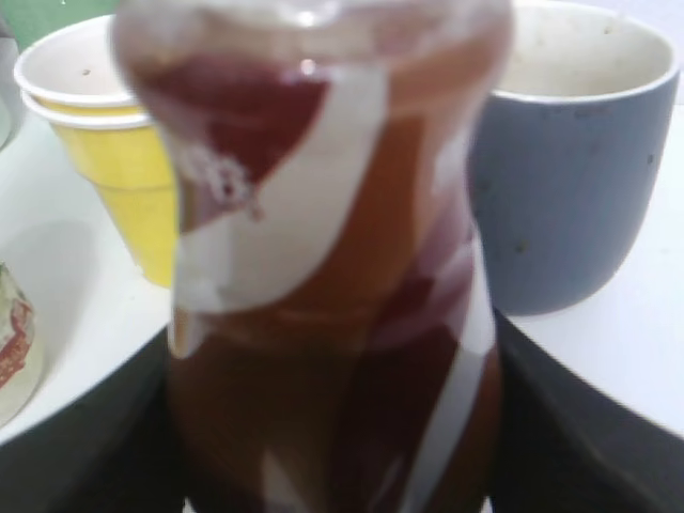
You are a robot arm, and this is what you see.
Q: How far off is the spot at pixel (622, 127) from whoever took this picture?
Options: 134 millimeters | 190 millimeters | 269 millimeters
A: 134 millimeters
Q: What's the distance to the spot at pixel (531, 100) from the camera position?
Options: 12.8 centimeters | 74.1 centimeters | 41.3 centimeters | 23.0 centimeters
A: 12.8 centimeters
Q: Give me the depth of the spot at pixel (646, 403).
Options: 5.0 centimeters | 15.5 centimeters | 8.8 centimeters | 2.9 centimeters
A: 15.5 centimeters
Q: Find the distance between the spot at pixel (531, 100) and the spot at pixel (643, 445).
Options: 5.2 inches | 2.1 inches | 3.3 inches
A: 3.3 inches
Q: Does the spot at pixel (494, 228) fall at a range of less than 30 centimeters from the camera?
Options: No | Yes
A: Yes
